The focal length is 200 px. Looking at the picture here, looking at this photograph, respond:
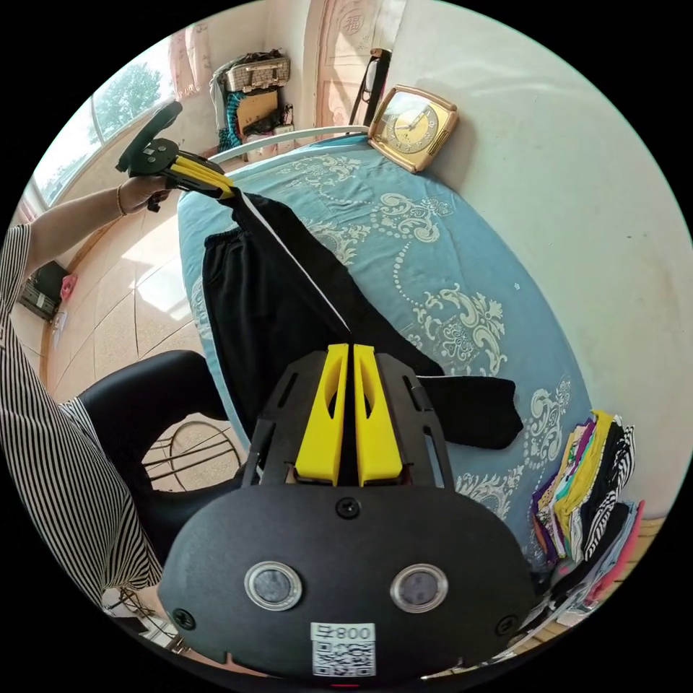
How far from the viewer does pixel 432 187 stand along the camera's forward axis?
2.155 feet

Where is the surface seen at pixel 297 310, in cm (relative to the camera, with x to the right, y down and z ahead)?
(-11.4, -9.9, 43.9)

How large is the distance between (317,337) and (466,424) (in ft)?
1.29

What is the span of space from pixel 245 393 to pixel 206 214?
0.67 m

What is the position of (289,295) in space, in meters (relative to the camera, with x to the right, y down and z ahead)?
(-0.136, -0.135, 0.446)

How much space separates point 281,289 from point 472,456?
1.983 ft

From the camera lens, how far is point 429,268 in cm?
53.4

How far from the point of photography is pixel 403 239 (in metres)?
0.56

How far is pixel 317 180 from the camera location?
61.0 centimetres

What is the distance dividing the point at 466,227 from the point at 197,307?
3.046ft

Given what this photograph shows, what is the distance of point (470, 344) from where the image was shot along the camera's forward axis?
481 mm

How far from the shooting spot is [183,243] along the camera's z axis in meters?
0.49

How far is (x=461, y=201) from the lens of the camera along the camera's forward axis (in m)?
0.66

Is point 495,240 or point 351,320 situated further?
point 495,240

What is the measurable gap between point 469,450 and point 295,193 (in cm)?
94.2

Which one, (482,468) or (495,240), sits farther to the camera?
(495,240)

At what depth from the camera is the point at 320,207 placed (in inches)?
22.14

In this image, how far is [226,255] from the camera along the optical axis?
459mm

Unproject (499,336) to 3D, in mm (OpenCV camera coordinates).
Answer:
(437, -52, 496)

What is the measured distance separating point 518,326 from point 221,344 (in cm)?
83.6
